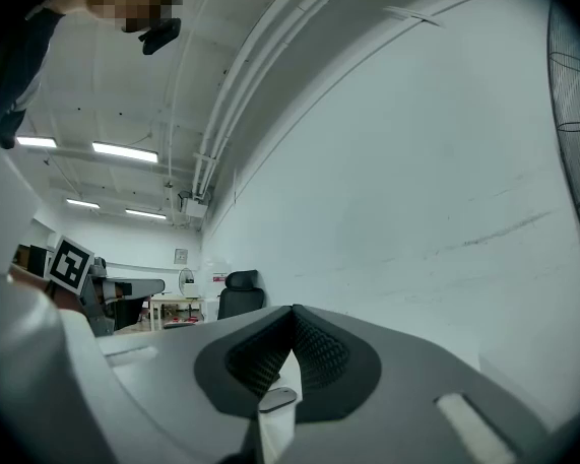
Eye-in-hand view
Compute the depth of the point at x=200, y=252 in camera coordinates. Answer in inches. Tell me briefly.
Roughly 192.6 inches from the viewpoint.
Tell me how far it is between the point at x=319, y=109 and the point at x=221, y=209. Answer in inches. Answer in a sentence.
That's roughly 91.2 inches.
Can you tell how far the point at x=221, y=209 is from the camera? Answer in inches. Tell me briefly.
103.5 inches.
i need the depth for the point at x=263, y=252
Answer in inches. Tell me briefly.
Maybe 45.1 inches.
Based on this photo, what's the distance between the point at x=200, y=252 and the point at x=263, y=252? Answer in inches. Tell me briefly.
Roughly 187.6 inches in a straight line.
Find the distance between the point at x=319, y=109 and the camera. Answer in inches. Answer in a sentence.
It's 32.9 inches away.
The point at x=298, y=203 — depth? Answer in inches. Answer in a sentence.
The depth is 34.8 inches.
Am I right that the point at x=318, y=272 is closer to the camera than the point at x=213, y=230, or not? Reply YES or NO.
YES.
